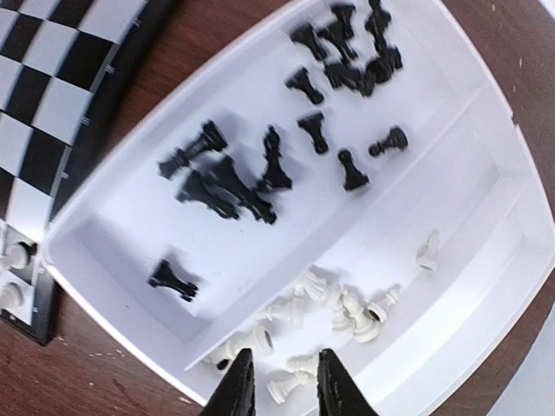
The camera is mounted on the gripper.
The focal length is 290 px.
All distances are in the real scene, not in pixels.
point-to-point distance the spot at [322, 271]–the spot at [498, 263]: 16.8 centimeters.
point-to-point distance the spot at [327, 137]–the spot at [166, 393]: 21.1 centimeters.
point-to-point distance the spot at [231, 371]–the spot at [364, 70]: 16.9 centimeters.
the spot at [327, 137]/the spot at [231, 371] farther from lens: The spot at [327, 137].
the spot at [211, 245] depth estimate: 16.6 centimeters.
the spot at [364, 70] depth: 16.2 centimeters.
